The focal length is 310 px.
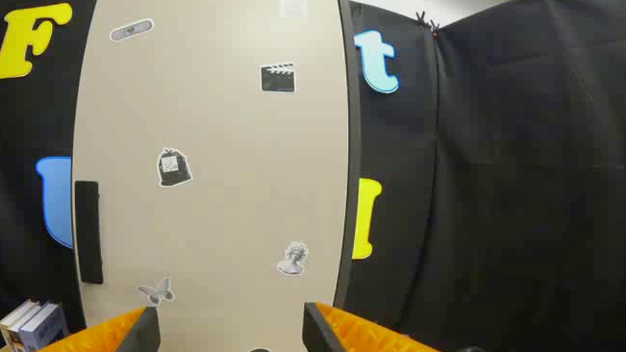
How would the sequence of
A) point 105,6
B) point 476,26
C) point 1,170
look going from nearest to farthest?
point 105,6 → point 1,170 → point 476,26

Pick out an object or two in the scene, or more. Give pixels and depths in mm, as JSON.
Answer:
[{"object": "tall beige shoe cabinet", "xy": [212, 192], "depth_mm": 351}]

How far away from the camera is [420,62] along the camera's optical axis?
1.05 meters

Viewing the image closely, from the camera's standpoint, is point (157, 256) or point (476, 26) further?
point (476, 26)

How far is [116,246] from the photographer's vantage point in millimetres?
315

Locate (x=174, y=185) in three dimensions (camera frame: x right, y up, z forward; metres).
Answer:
(-0.158, -0.012, 0.336)

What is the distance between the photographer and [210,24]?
1.123 ft

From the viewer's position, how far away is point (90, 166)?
11.89 inches

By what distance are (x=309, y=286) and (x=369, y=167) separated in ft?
2.20

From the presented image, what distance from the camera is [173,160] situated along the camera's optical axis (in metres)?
0.34

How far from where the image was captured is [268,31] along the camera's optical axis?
1.199ft

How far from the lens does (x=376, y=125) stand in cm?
100.5

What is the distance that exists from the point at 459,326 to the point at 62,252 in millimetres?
1281

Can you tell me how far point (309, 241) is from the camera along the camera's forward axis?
388mm

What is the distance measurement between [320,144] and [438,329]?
0.99 metres

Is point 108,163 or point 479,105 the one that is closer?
point 108,163

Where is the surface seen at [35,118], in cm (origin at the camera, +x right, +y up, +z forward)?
(-75.9, 19.3, 61.3)

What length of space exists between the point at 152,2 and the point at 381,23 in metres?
0.90
